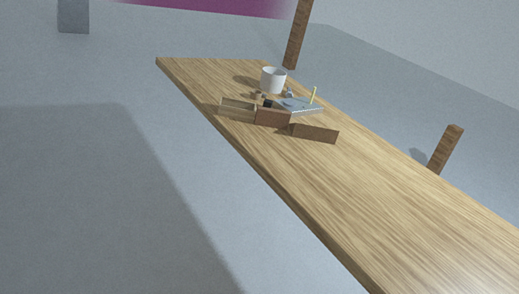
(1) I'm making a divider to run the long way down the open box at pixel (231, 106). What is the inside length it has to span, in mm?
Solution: 101mm
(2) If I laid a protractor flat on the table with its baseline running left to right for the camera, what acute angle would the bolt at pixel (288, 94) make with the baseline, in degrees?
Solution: 86°
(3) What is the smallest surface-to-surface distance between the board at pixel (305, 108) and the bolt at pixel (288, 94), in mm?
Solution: 19mm
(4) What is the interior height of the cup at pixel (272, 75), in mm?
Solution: 63mm
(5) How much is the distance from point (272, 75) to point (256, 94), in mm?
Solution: 117mm
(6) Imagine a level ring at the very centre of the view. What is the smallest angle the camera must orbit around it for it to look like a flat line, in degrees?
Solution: 29°
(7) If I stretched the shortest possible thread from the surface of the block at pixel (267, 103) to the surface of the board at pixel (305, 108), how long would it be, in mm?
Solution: 19mm
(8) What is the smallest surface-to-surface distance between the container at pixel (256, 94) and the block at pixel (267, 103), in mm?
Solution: 38mm
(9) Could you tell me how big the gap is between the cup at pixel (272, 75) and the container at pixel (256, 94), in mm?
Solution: 71mm
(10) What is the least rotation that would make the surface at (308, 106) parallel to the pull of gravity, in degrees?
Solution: 88°
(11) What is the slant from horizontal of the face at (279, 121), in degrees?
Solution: 90°
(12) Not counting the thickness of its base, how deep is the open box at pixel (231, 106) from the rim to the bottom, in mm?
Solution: 31mm
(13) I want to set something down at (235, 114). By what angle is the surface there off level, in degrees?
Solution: 90°
